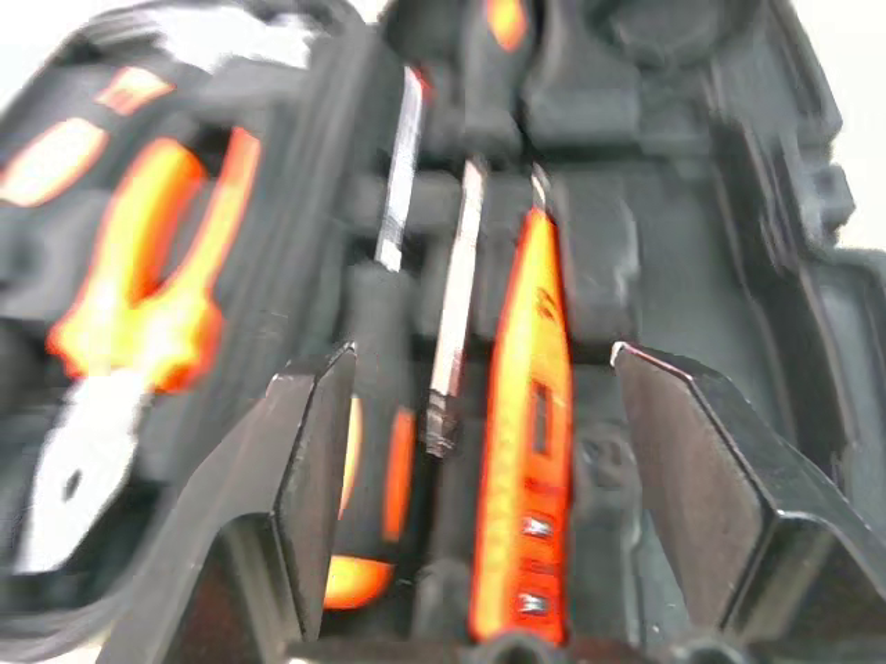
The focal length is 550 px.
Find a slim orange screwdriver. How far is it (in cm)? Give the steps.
Location: (523, 484)
Edges: (489, 403), (570, 406)
Size in pixels = sqrt((570 - 489)**2 + (406 - 403)**2) = 81 px
True size ~ 1.8 cm
Distance from the camera = focal length * true size / size in pixels = 550 * 1.8 / 81 = 12.2 cm
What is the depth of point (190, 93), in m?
0.194
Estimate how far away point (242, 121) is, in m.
0.182
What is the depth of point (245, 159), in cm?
16.8
